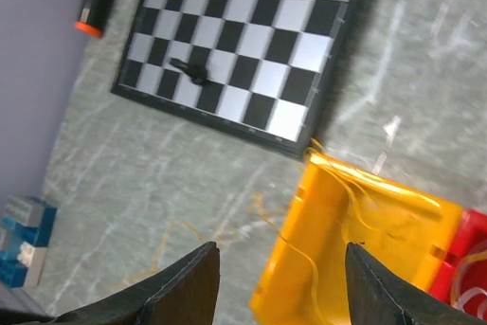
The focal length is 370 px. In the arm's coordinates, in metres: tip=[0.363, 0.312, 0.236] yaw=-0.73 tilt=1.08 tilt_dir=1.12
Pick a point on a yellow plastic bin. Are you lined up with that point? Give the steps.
Yellow plastic bin: pixel (406, 227)
Spot straight below the gripper: (401, 254)
Gap right in the image ~ 0.006 m
Gap up in the image ~ 0.023 m
Image right, in the arm's axes = (cos(yaw), sin(yaw)) = (cos(-0.73), sin(-0.73)) = (0.745, -0.667)
Image up, in the arm's axes = (-sin(yaw), cos(yaw)) = (0.667, 0.745)
Move = gap right * image right + gap up * image up = 0.006 * (0.745, -0.667) + 0.023 * (0.667, 0.745) = (0.020, 0.013) m
Goal = tip + move = (0.363, 0.312) + (0.020, 0.013) = (0.383, 0.325) m
Distance to move = sqrt(0.020**2 + 0.013**2) = 0.024 m
Lined up (within 0.02 m)? 0.024 >= 0.02, so no
